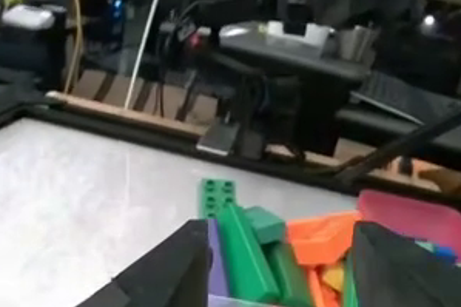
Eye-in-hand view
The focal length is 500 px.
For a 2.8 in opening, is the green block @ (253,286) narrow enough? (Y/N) Y.
